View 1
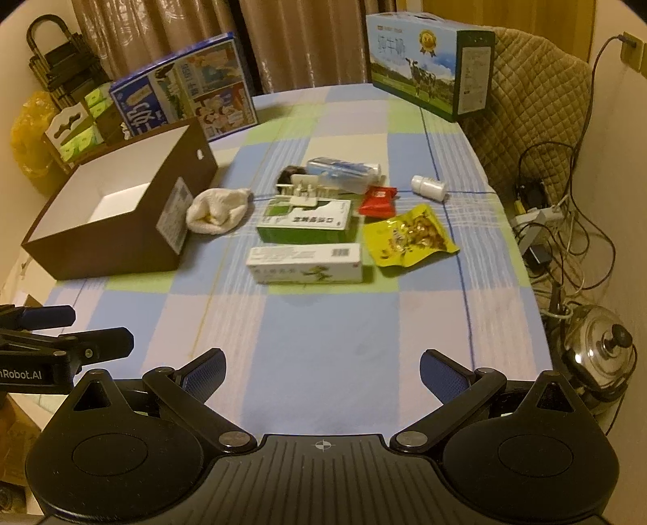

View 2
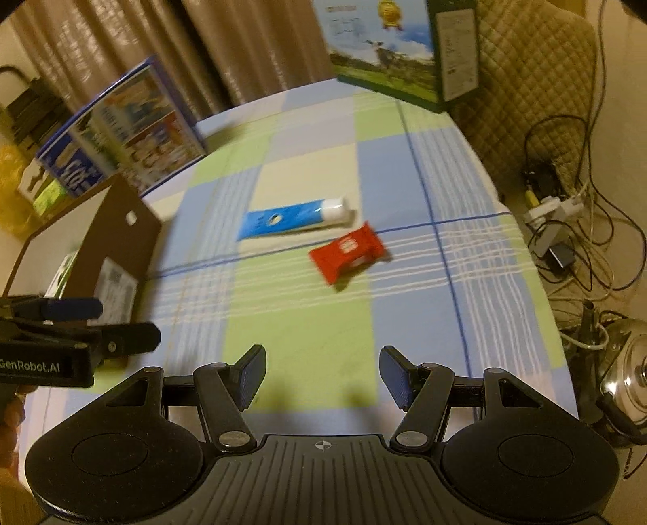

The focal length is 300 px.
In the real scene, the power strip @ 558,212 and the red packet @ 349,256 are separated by 488 millimetres, point to point.
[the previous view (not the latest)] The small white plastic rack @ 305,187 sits 384 millimetres from the camera.
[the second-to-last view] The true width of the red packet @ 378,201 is 43 millimetres.
